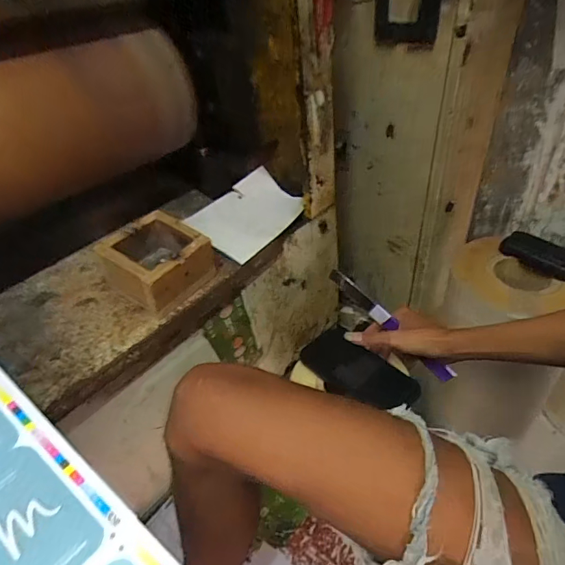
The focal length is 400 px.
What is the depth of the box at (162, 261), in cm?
61.8
